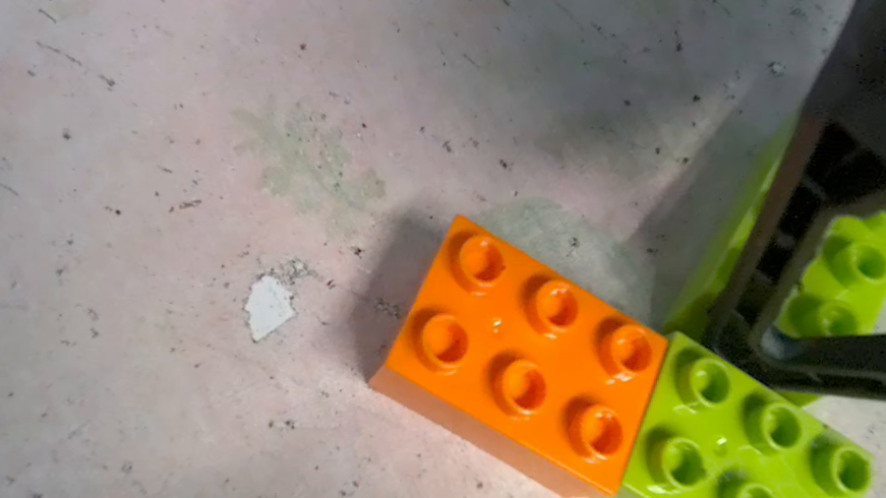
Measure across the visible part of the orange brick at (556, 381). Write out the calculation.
Actual size ≈ 4.5 cm
Edge pixels: (415, 301), (638, 428)
Apparent size = √((638 - 415)² + (428 - 301)²) = 257 px
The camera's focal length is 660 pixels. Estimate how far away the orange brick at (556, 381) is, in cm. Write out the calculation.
Distance from the camera = focal length × actual size / apparent size = 660 × 4.5 / 257 = 11.6 cm
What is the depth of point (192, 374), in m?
0.127
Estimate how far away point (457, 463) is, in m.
0.132
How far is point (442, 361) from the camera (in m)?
0.113
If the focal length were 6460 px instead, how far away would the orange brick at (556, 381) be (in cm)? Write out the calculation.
Distance from the camera = focal length × actual size / apparent size = 6460 × 4.5 / 257 = 113.1 cm
